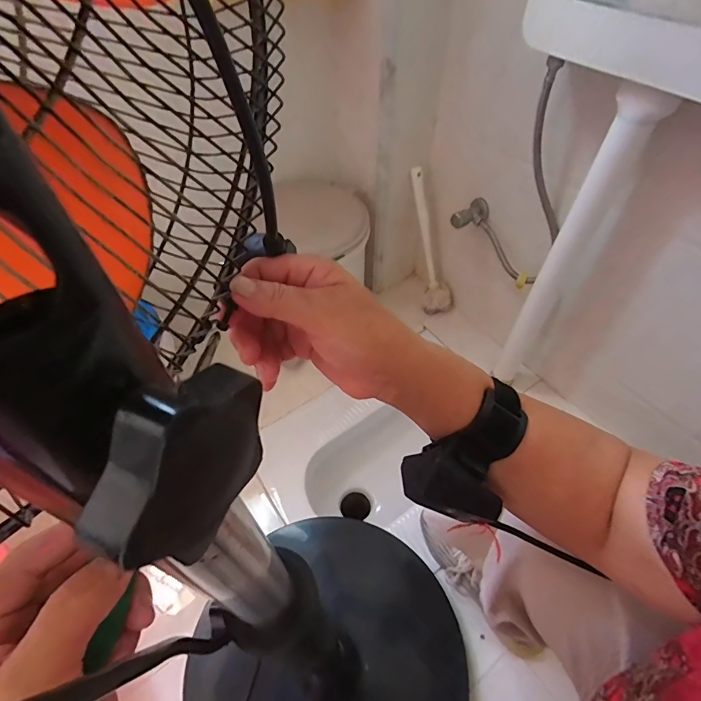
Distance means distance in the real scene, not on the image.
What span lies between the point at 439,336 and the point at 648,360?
1.433 feet

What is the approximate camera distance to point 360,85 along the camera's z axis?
777mm

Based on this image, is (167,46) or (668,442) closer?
(167,46)

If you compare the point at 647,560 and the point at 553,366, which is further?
the point at 553,366

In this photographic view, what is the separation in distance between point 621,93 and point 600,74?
37 millimetres

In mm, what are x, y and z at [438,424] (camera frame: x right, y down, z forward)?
(59, 50, 281)

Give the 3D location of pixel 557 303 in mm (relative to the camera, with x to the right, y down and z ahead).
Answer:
(412, -93, 825)

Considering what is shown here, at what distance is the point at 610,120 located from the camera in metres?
0.546

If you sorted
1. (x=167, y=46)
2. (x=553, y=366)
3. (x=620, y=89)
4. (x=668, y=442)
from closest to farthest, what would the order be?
1. (x=167, y=46)
2. (x=620, y=89)
3. (x=668, y=442)
4. (x=553, y=366)

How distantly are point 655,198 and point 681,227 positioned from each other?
55 millimetres

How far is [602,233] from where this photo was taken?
2.224 ft

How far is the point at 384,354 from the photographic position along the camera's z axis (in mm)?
237

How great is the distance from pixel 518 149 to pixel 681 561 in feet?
2.236

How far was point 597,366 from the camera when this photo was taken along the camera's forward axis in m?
0.829

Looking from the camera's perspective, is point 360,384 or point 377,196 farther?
point 377,196

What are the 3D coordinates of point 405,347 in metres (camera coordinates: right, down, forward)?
(0.032, -0.002, 0.240)

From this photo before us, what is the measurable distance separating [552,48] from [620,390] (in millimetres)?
605

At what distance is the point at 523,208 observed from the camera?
77.9 cm

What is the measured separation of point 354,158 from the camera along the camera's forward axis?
34.96 inches

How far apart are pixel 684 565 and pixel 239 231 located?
1.042ft

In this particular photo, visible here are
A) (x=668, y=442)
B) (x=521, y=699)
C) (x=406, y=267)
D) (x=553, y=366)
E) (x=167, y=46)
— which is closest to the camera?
(x=167, y=46)

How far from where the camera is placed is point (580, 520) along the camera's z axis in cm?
28.3

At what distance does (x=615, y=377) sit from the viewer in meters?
0.810
